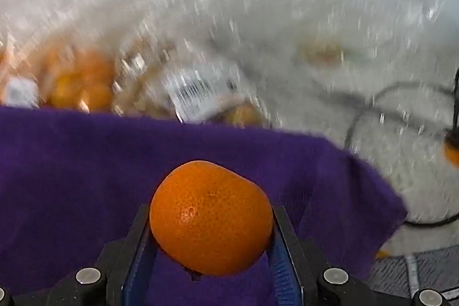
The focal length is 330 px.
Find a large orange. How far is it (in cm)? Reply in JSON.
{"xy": [209, 216], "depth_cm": 9.6}
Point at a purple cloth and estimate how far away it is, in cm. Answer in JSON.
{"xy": [30, 190], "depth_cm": 21.8}
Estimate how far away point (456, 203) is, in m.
0.171
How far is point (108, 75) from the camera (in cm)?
26.8
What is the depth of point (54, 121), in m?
0.226
